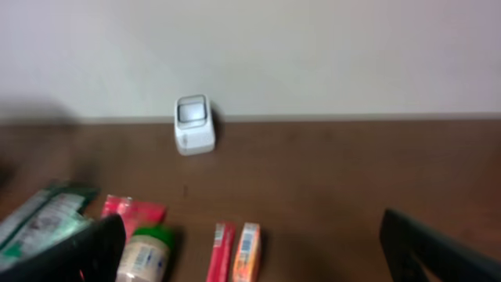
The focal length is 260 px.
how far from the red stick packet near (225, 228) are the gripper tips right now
35.5 centimetres
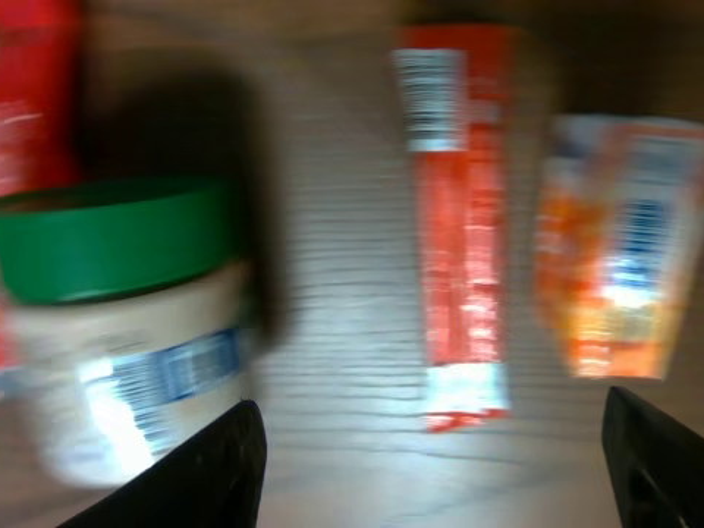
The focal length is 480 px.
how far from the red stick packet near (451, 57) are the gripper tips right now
11.8 centimetres
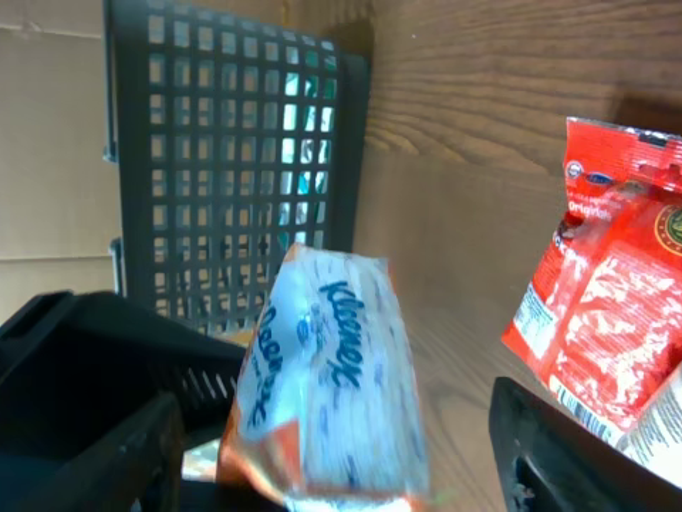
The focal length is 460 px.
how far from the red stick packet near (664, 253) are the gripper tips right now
18.2 centimetres
